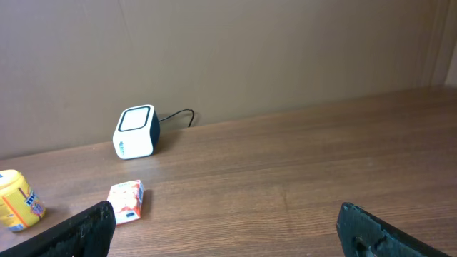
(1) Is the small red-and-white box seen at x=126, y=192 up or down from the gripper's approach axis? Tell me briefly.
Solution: Go down.
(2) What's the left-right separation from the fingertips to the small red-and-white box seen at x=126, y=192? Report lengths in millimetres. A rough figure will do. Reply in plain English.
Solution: 167 millimeters to the left to line up with the small red-and-white box seen at x=126, y=192.
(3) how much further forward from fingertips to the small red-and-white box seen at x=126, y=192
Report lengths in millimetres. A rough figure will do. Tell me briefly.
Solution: 228 millimeters from the fingertips.
